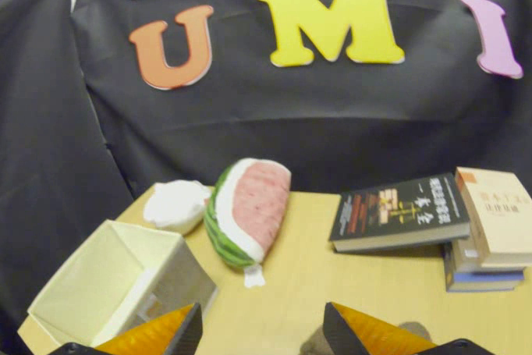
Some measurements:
Locate the dark-covered book at (x=402, y=214) first; is the soft plush watermelon slice at (x=246, y=206) on its left or right side in the image? Format: JSON
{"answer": "left"}
Is the soft plush watermelon slice at (x=246, y=206) less wide than 0.06 meters? Format: JSON
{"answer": false}
